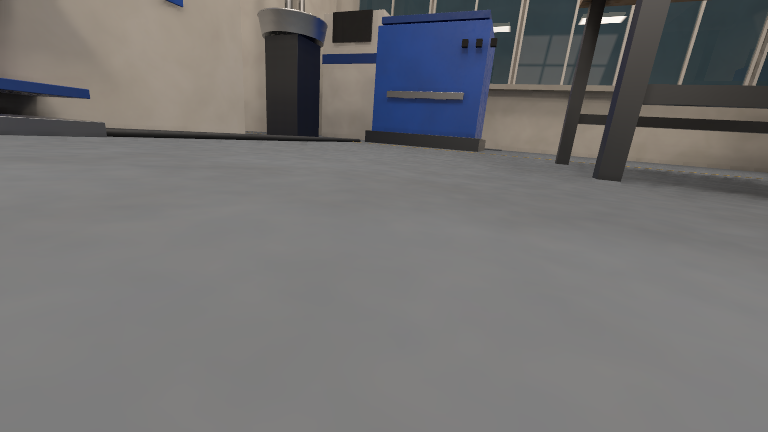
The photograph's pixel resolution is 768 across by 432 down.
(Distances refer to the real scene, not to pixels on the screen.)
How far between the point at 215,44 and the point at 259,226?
1.97 metres

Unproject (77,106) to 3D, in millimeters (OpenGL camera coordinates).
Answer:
(-1230, 439, -1220)

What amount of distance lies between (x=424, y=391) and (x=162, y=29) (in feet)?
6.49

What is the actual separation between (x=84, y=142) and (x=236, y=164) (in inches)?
21.43

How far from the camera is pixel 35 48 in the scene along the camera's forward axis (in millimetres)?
1090

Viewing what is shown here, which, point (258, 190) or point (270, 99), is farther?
point (270, 99)

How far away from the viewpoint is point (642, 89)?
833 millimetres

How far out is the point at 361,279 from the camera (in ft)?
0.55

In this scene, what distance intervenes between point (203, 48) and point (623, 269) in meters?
2.08

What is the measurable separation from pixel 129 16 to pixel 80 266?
175.9cm

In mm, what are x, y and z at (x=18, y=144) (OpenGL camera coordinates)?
(-781, 153, -649)

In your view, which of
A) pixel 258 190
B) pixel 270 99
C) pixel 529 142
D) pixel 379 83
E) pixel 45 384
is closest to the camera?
pixel 45 384

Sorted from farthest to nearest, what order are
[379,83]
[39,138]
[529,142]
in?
[529,142] > [379,83] > [39,138]

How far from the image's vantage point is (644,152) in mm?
4177

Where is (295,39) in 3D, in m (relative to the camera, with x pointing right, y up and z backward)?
(-0.752, 1.500, -2.583)

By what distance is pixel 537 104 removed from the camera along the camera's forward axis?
4524 millimetres

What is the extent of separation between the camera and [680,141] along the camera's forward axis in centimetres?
401.4

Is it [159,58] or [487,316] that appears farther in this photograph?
[159,58]

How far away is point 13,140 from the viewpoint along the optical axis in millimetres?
718

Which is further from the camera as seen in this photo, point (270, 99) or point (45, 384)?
point (270, 99)

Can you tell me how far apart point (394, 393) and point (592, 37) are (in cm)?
200.2

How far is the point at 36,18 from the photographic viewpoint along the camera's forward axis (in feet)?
3.54

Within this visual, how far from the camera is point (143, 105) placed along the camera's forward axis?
1.44 metres
